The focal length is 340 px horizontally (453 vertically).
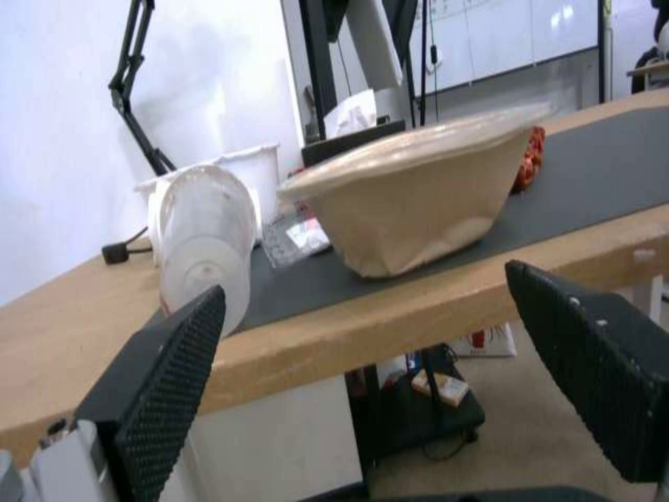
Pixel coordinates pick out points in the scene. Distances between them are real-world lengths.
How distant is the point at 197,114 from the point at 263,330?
681 mm

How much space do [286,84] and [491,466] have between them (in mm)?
1000

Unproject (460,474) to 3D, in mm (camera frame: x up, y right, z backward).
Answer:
(-486, 379, -1036)

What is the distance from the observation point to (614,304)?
0.082 m

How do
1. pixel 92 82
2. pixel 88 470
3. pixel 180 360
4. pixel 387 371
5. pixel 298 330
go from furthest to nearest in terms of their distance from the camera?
pixel 387 371 → pixel 92 82 → pixel 298 330 → pixel 180 360 → pixel 88 470

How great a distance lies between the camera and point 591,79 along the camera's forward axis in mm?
2932

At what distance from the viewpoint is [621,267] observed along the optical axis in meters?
0.203

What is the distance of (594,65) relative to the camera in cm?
290.3

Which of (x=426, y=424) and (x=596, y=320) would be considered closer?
(x=596, y=320)

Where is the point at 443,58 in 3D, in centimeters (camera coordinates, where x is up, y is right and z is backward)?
(113.8, 79.6, -250.6)

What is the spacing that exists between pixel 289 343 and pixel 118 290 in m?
0.348

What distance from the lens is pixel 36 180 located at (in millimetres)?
775

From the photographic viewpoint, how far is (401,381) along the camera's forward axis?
1316 millimetres

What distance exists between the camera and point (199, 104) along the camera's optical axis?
0.776 metres

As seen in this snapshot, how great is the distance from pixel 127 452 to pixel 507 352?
157.9cm

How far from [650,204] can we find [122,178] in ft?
3.029

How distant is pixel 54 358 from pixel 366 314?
0.893ft

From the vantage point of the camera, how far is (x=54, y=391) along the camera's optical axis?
23.1 cm

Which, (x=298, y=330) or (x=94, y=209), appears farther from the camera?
(x=94, y=209)

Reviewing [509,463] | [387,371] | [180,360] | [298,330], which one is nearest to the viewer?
[180,360]

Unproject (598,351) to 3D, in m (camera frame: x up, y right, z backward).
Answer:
(-0.015, 0.059, -0.076)

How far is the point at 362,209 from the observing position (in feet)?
0.684

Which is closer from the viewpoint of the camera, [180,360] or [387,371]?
[180,360]
